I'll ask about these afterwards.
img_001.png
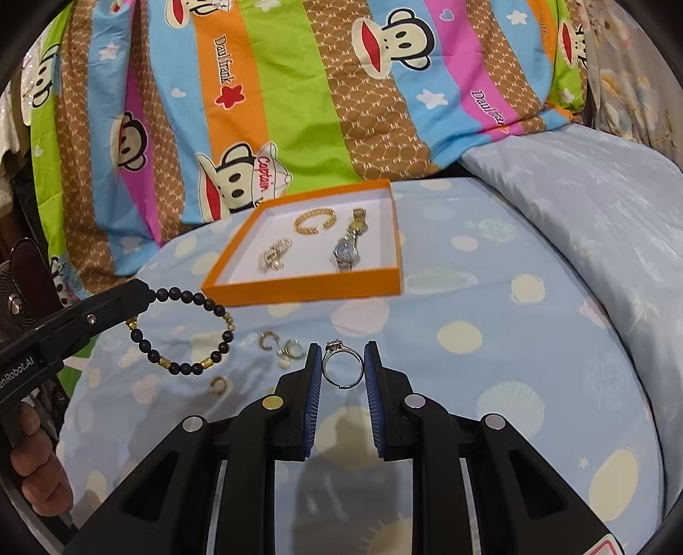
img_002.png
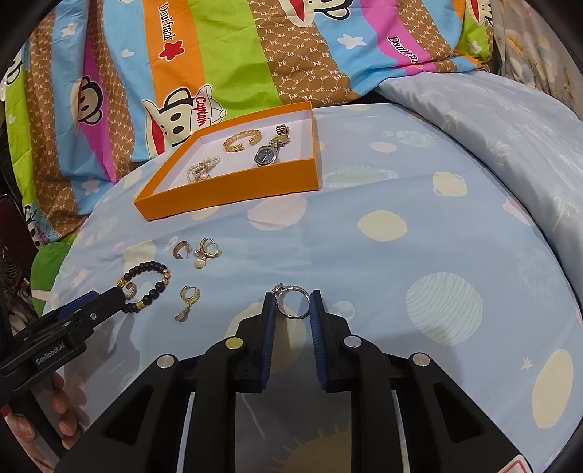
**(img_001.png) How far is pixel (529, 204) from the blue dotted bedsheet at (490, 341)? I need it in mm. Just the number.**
192

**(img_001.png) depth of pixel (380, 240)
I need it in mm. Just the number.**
300

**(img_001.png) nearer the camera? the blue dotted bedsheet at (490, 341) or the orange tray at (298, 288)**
blue dotted bedsheet

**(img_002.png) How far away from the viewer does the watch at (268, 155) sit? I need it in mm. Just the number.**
227

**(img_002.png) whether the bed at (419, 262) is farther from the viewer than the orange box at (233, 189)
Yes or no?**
No

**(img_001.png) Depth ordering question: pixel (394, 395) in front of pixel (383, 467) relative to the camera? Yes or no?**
Yes

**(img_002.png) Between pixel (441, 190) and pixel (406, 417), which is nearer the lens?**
pixel (406, 417)

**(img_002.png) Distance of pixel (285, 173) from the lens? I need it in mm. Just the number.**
181

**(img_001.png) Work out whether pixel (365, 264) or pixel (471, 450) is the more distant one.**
pixel (365, 264)

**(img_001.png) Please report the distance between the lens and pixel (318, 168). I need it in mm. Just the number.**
475

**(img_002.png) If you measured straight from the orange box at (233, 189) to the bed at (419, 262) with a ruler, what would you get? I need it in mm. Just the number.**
162

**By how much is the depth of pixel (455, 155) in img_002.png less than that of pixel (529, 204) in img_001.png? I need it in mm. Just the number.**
60

